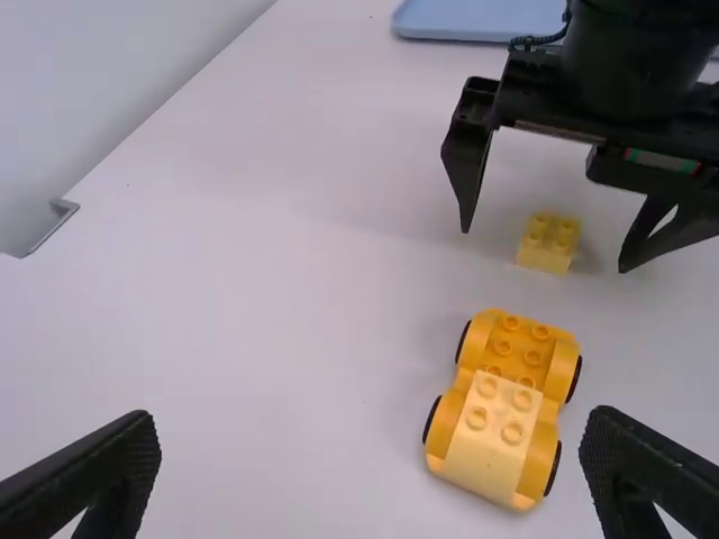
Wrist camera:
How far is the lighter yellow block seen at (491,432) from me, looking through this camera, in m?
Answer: Maybe 0.191 m.
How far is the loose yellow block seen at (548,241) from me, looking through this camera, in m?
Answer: Maybe 0.275 m.
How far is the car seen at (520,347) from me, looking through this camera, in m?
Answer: Maybe 0.232 m.
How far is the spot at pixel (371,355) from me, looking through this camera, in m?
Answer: Maybe 0.265 m.
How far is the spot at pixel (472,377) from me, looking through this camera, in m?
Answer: Maybe 0.225 m.
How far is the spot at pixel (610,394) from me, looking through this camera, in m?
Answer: Maybe 0.232 m.
